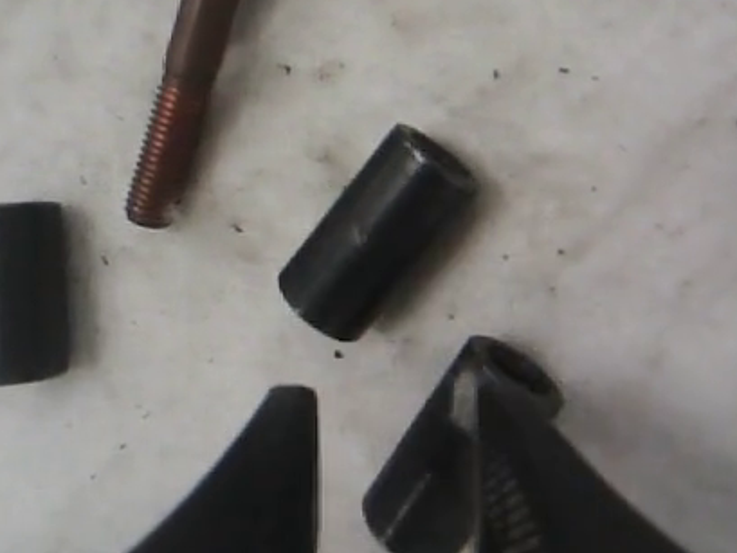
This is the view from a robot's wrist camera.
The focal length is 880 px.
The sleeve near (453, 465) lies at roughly 14.0 cm from the camera.
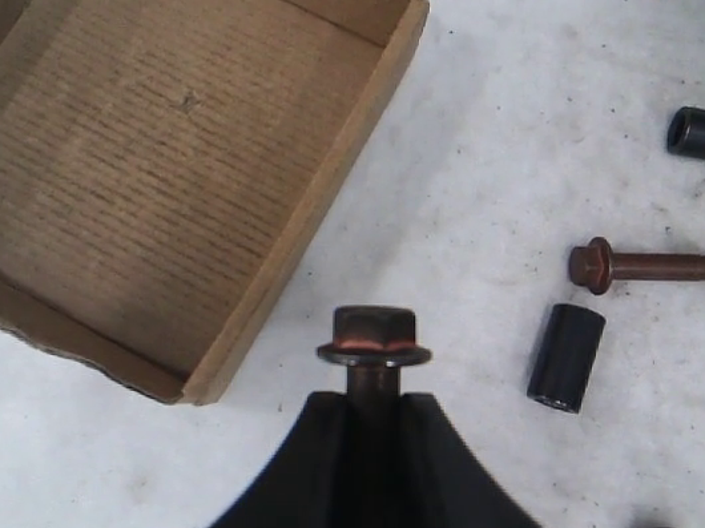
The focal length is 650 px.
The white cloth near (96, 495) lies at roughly 22.3 cm from the camera.
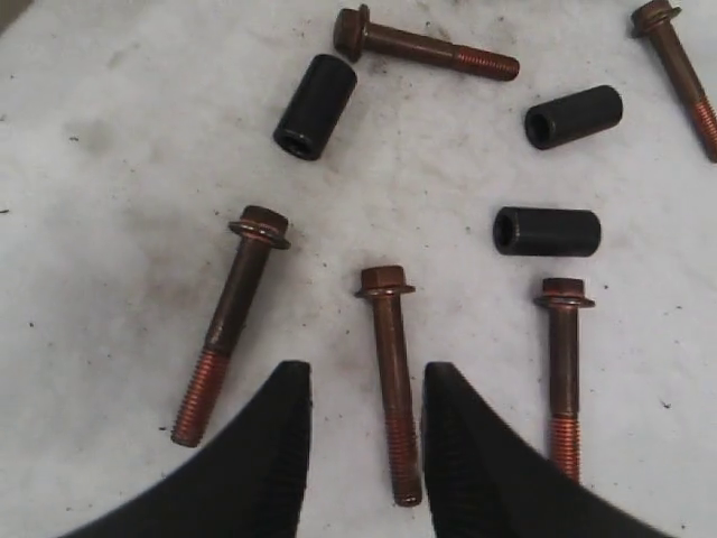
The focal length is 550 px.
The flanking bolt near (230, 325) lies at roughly 16.5 cm from the camera.
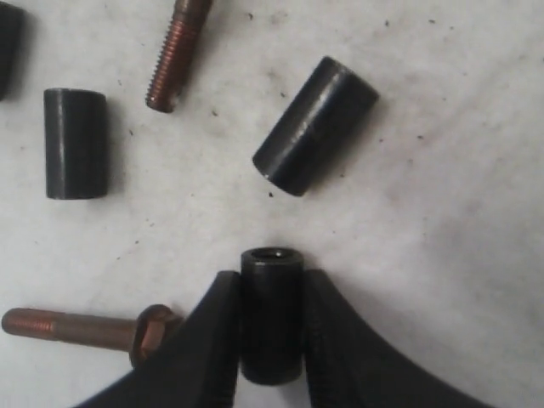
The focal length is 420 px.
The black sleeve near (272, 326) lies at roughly 10.7 cm from the camera.
